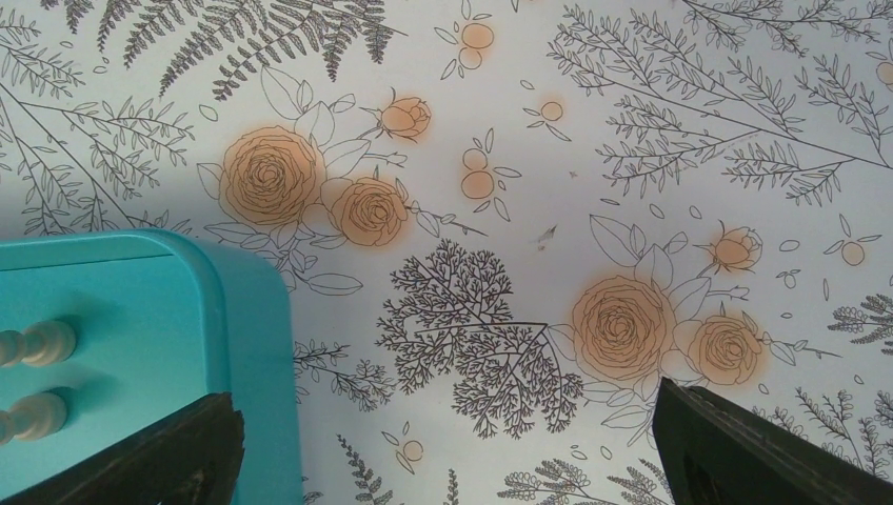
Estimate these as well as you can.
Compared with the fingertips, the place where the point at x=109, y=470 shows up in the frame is lower.
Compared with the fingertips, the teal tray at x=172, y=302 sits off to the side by 10.6 centimetres left.
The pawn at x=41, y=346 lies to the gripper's left.
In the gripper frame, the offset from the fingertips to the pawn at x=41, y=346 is 14.2 centimetres left, 2.2 centimetres down and 4.9 centimetres forward.
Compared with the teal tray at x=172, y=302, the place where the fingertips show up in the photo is lower.
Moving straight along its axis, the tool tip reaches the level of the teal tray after 6.8 centimetres.
